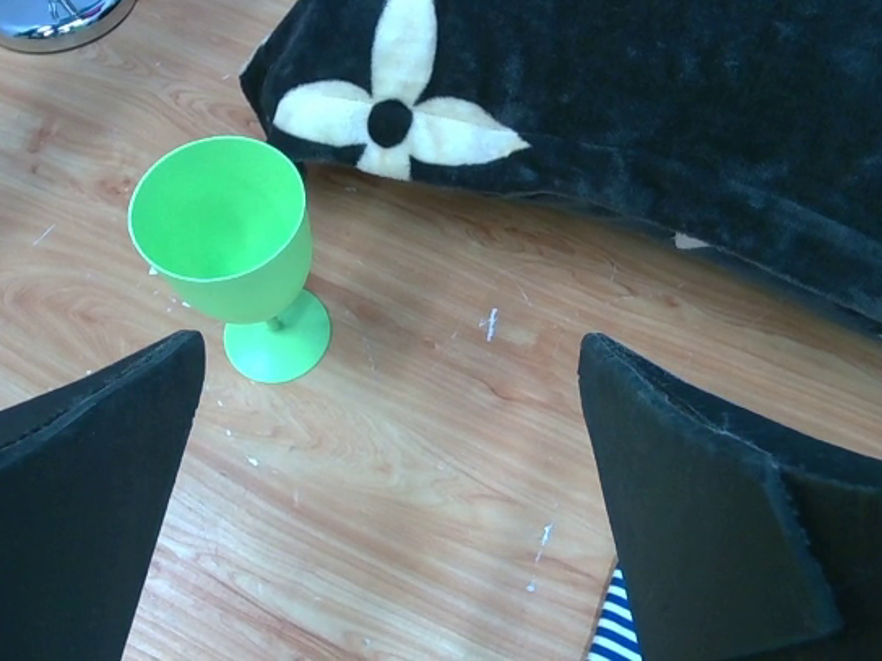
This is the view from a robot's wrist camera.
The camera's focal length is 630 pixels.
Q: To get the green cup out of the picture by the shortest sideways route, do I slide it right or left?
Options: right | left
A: left
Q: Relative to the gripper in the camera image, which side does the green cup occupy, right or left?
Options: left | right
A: left
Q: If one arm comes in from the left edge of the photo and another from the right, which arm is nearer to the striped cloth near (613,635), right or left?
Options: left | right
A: right
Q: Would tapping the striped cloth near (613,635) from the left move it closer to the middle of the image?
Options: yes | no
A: no
